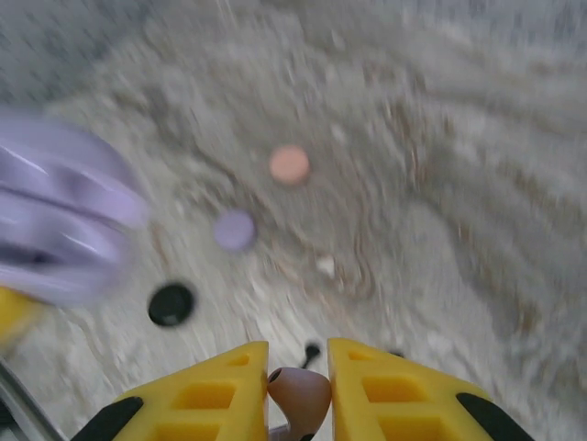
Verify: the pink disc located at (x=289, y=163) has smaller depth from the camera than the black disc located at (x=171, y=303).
no
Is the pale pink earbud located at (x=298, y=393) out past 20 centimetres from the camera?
no
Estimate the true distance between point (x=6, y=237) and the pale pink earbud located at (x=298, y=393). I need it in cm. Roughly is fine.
Best guess: 8 centimetres.
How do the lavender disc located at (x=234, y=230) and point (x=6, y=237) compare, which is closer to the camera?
Point (x=6, y=237) is nearer.
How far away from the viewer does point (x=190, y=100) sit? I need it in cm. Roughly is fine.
54 centimetres.
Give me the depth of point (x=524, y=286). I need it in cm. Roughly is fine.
I'd estimate 35 centimetres.
